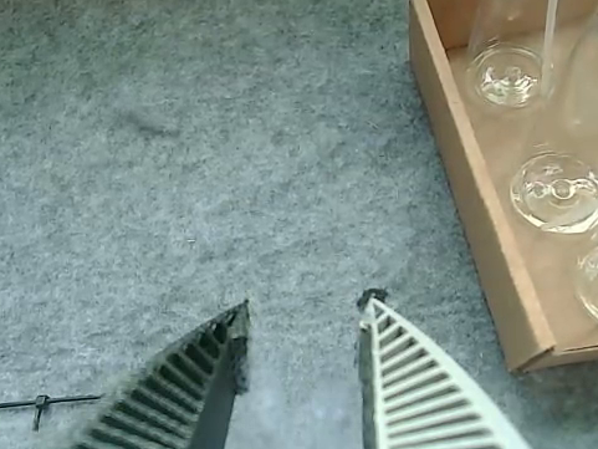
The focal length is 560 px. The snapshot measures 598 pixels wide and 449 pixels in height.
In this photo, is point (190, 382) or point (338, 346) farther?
point (338, 346)

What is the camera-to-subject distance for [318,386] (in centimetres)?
21.8

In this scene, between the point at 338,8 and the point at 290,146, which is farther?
the point at 338,8

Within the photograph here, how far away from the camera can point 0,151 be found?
0.282 metres

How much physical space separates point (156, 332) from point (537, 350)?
14.6 centimetres

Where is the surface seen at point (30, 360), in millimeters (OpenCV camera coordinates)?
(-116, 59, 236)

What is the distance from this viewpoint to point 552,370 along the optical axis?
21.2 centimetres

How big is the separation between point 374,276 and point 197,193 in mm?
90

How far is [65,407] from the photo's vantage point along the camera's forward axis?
8.91 inches

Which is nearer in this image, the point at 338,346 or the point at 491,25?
the point at 338,346

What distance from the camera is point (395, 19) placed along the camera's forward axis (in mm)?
283

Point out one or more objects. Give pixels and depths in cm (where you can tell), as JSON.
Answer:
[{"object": "black cable tie", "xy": [41, 402]}, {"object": "box", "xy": [475, 177], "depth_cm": 20.1}]

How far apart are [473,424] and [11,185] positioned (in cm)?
25.6

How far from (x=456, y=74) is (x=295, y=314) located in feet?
0.437

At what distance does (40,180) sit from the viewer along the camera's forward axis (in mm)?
272

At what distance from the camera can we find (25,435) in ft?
0.734

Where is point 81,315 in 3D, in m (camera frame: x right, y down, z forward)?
(-0.096, 0.040, 0.241)

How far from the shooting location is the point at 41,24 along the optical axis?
1.022ft
